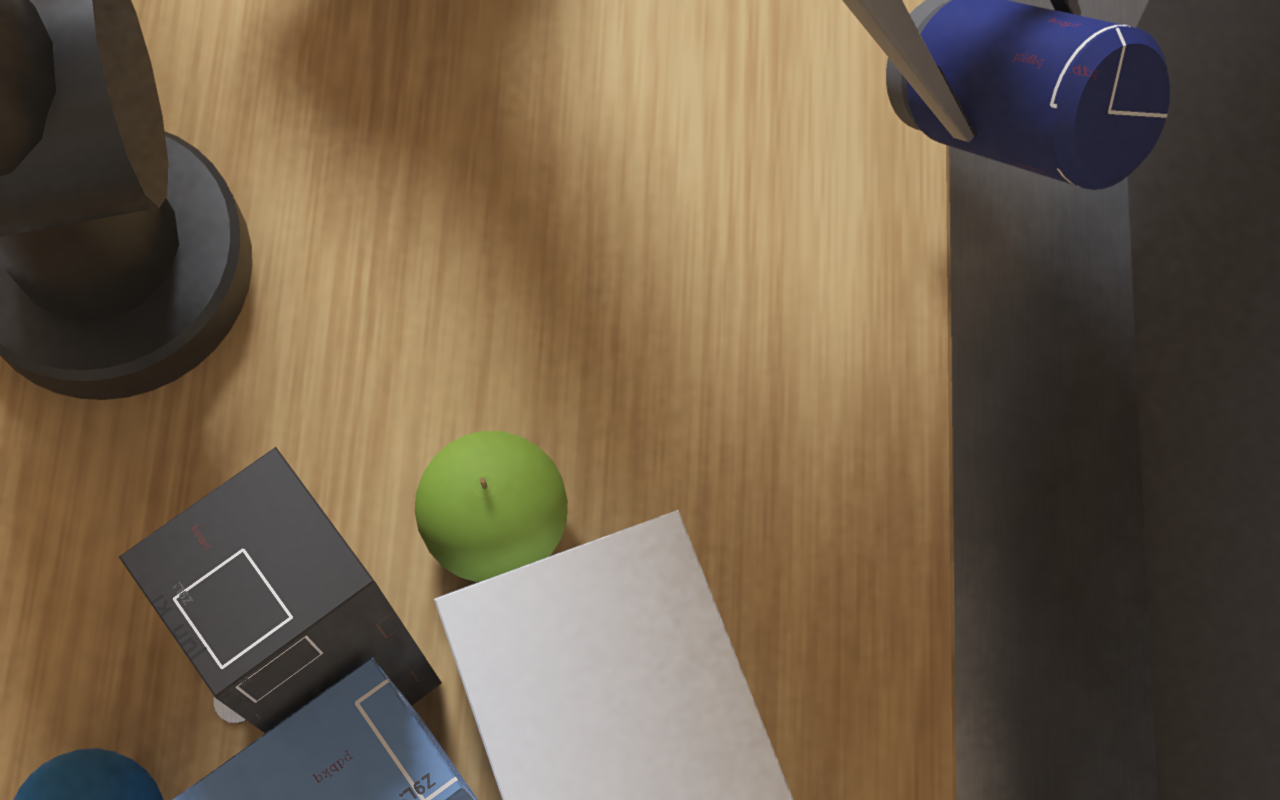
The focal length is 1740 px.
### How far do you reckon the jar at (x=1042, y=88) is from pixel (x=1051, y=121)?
Best guess: 0.6 inches.

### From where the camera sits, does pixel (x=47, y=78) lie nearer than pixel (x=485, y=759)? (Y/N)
Y

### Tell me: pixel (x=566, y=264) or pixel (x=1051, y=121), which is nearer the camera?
Pixel (x=1051, y=121) is nearer.

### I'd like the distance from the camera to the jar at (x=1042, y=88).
29.0 inches.

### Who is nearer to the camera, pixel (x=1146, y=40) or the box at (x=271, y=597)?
The closer one is the box at (x=271, y=597).

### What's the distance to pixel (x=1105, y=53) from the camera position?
That's 28.7 inches.

